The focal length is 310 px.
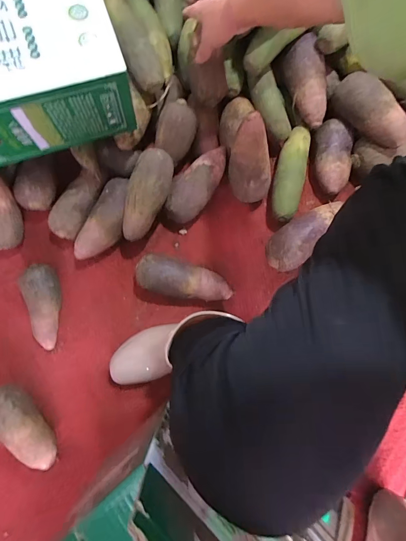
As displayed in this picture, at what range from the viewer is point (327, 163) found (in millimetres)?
621

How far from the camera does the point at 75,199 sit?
601mm

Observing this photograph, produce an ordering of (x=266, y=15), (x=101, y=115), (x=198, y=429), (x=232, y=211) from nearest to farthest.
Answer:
(x=198, y=429) < (x=266, y=15) < (x=101, y=115) < (x=232, y=211)

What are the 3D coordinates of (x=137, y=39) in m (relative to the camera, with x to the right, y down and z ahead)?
(-0.112, -0.395, 0.535)

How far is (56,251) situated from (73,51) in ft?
1.17

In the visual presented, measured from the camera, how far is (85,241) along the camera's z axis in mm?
582

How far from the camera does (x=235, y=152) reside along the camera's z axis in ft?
1.77

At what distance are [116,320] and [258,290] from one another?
0.29 m

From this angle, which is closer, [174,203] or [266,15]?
[266,15]

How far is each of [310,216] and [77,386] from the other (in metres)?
0.55

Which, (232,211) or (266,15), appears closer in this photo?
(266,15)

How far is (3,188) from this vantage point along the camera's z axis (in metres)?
0.57

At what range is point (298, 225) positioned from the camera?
591mm

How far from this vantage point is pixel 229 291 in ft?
2.00

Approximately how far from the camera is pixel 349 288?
0.25 metres

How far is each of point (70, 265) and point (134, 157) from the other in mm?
251

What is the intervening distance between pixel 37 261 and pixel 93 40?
40.4 centimetres

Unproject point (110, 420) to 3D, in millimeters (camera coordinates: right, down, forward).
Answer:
(-170, 277, 581)

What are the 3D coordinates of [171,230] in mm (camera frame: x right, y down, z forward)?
(-67, -84, 661)

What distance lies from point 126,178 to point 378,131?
1.609 feet

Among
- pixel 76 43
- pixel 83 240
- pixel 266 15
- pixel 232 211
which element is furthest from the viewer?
pixel 232 211

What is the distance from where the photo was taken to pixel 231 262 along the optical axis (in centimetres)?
66.6
